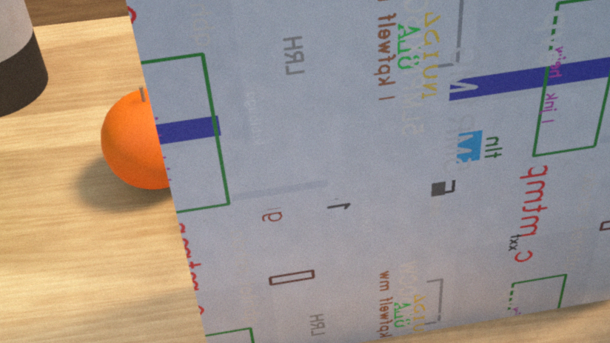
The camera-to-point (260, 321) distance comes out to 387 mm.
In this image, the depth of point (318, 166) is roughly 329 mm.
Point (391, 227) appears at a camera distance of 359 mm.
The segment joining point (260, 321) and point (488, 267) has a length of 109 mm.
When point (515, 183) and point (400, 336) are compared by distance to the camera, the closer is point (515, 183).
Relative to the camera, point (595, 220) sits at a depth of 377 mm.
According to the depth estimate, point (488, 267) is 387 mm from the camera.
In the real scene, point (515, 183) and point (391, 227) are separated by 55 mm, point to point.
